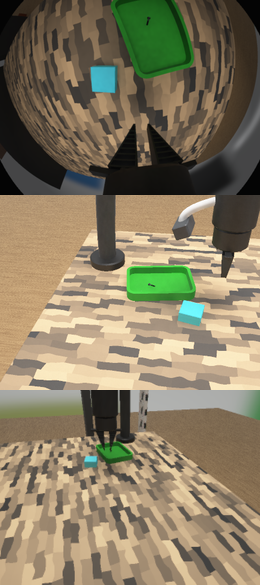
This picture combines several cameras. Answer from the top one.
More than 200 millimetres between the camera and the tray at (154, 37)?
no
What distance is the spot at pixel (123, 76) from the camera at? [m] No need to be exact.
Depth: 0.16 metres.
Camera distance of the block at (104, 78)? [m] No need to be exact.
Its depth is about 0.13 metres.
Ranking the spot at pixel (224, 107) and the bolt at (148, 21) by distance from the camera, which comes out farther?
The spot at pixel (224, 107) is farther.
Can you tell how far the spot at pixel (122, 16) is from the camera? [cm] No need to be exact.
Around 11 centimetres.
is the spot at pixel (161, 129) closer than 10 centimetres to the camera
no
